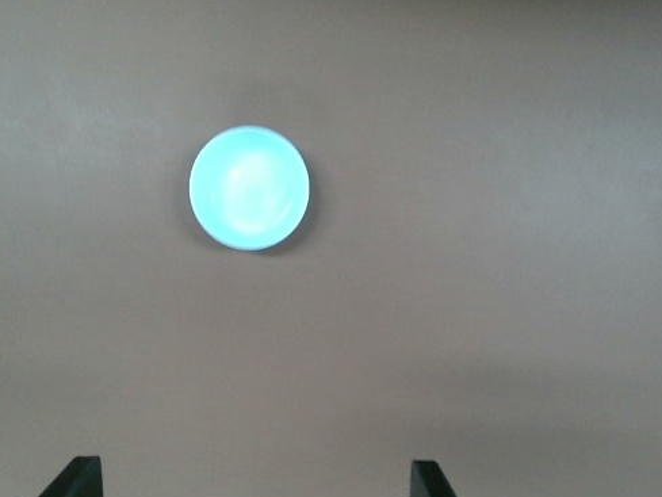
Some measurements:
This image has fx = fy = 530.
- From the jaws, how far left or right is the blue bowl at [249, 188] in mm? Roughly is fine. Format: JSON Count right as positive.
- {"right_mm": -34}
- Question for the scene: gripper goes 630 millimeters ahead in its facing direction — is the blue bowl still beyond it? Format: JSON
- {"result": false}
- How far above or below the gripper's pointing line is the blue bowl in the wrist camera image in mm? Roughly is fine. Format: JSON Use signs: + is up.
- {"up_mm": 111}
